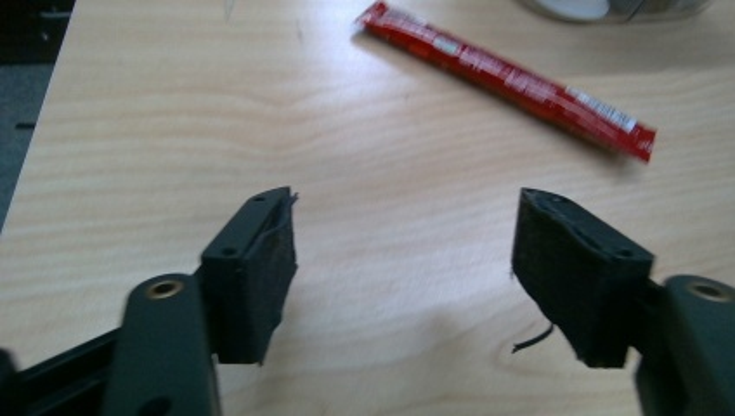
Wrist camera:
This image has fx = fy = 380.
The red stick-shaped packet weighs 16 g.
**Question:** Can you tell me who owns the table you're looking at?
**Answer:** Can't tell from the photo.

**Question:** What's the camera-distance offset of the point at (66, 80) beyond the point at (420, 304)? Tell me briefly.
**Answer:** About 3.1 centimetres further away.

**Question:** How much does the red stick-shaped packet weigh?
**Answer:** 16 g.

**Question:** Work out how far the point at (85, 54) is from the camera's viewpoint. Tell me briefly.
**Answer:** 16.9 centimetres or so.

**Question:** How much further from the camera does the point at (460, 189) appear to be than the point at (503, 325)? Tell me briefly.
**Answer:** The point at (460, 189) is farther by 2.8 centimetres.

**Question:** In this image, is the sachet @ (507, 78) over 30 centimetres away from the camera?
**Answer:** No.

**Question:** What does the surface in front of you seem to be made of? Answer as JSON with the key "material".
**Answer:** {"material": "wood or wood-effect laminate"}

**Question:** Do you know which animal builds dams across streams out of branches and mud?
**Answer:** Beavers build dams from branches and mud.

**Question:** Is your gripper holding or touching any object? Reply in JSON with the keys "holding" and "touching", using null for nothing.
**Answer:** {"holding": null, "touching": null}

